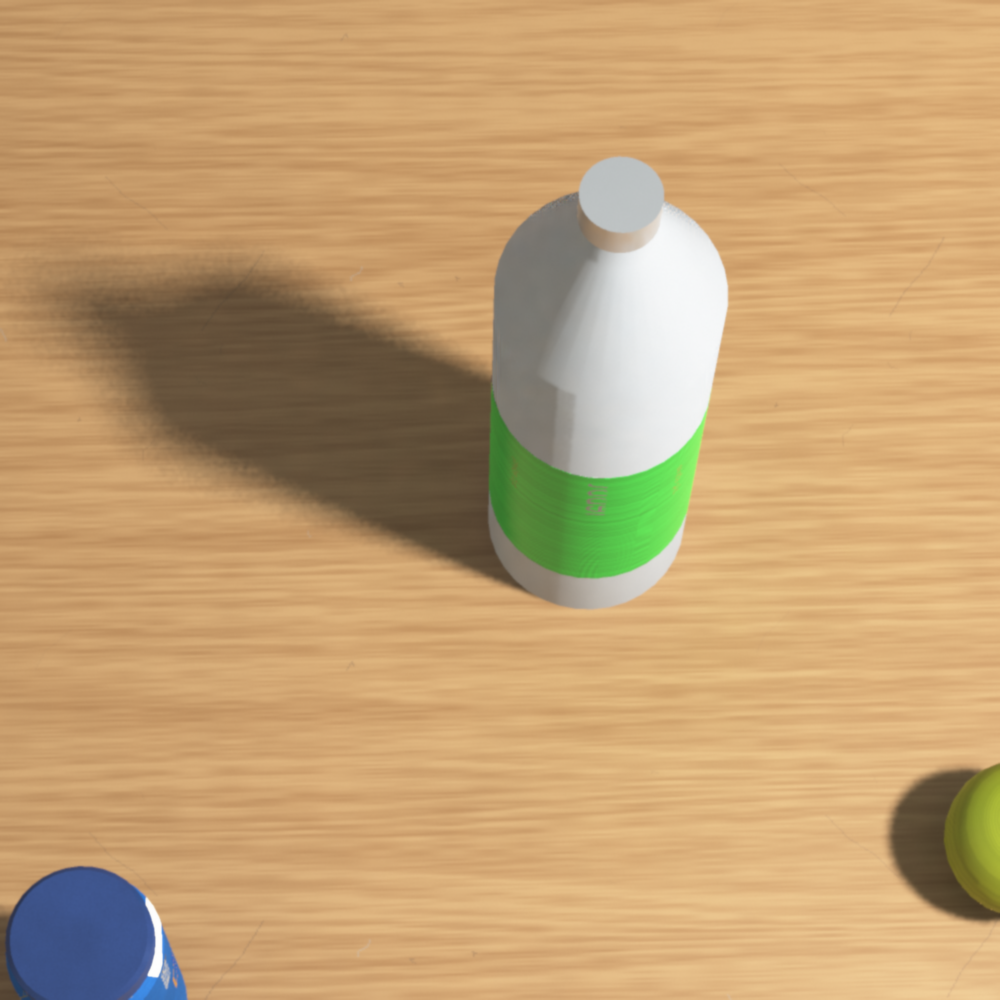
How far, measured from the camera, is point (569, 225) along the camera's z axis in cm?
105.2

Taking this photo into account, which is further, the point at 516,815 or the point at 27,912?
the point at 516,815

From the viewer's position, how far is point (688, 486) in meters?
1.226

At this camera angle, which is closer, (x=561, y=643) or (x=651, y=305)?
(x=651, y=305)

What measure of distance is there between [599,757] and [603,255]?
30.8 cm

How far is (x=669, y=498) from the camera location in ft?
3.954

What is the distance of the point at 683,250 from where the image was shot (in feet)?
3.492

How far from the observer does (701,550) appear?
130.9 cm

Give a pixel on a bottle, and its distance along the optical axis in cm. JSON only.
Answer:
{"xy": [600, 386], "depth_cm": 107.8}

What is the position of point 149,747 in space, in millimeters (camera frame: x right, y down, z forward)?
(-152, 108, 1272)

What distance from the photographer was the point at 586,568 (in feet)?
4.099

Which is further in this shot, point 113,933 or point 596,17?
point 596,17

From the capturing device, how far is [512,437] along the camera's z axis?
116.2 cm

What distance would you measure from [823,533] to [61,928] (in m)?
0.400

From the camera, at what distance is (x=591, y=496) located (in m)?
1.172

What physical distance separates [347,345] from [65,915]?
339 millimetres

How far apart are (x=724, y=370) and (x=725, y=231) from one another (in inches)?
2.80

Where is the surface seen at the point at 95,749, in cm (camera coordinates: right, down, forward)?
(-17.6, 10.8, 127.1)
